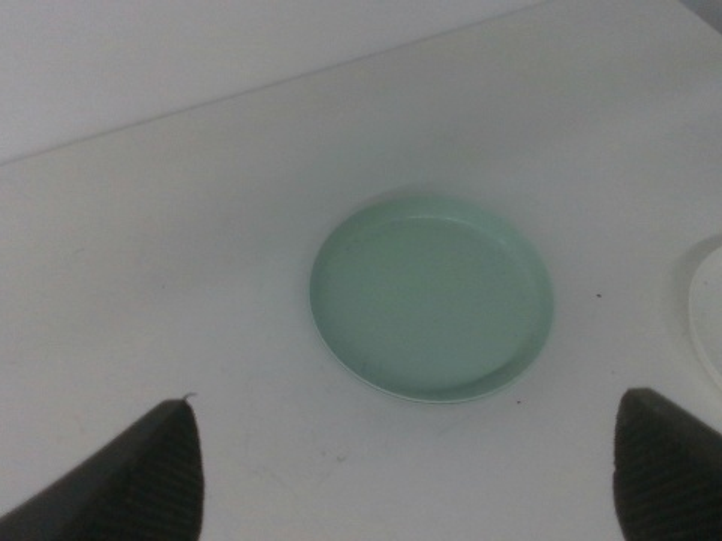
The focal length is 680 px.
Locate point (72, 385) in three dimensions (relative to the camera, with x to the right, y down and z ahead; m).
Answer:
(-0.199, 0.080, 0.482)

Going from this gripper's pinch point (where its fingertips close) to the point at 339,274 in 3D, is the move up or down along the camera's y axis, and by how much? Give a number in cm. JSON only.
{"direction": "up", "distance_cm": 2.6}

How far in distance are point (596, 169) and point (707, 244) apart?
0.117m

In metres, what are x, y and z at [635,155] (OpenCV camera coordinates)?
(0.258, -0.108, 0.632)

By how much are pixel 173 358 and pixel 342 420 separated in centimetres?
13.0

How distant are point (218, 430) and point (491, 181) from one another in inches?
12.55

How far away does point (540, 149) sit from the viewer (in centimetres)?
63.4

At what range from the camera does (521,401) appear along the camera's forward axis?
18.97 inches

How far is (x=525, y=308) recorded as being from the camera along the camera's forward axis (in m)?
0.523

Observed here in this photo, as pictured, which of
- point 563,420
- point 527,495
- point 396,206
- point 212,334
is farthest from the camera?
point 396,206

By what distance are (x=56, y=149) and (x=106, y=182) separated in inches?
2.43

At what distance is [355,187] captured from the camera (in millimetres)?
599

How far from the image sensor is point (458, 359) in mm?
495

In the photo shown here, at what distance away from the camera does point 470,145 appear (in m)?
0.635

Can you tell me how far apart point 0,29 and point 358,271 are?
1.037 ft

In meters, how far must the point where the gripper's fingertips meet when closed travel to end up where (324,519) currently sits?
0.342

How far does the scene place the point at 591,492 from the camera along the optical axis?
0.445 meters

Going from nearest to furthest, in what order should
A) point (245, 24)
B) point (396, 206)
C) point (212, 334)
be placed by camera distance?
point (212, 334)
point (396, 206)
point (245, 24)

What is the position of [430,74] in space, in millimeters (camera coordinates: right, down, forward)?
(71, -200, 690)

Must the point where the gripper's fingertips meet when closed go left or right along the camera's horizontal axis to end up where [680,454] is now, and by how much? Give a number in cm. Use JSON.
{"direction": "right", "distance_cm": 3.5}

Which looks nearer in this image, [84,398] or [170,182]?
[84,398]

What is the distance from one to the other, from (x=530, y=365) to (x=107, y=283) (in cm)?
32.4

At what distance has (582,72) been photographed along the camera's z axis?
27.59 inches

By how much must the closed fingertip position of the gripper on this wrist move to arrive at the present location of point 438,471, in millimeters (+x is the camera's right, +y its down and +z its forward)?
(42, 105, 333)

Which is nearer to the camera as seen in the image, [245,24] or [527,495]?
[527,495]

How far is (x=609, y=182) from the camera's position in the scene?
0.611m

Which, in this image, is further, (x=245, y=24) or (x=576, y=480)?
(x=245, y=24)
